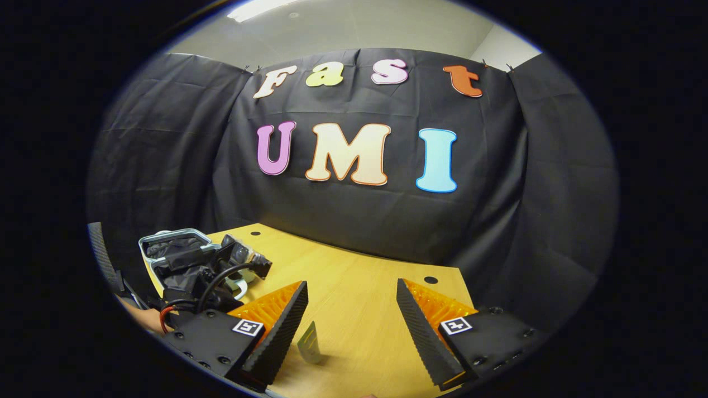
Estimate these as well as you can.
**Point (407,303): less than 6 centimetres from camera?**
No.

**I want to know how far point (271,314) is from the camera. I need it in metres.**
Around 0.083 metres.

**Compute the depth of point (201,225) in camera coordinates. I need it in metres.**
Estimated at 0.870 metres.

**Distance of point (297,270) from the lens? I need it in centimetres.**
The camera is 56.3 centimetres from point (297,270).

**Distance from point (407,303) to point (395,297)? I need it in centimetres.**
About 43.3 centimetres apart.

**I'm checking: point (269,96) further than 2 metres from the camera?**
No.

